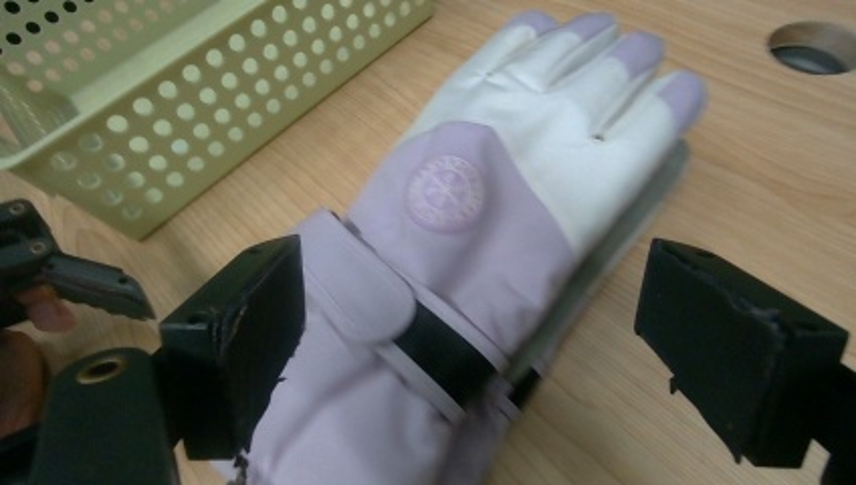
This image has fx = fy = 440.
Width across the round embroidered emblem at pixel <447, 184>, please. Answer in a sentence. The true width of the round embroidered emblem at pixel <447, 184> is 28 millimeters.
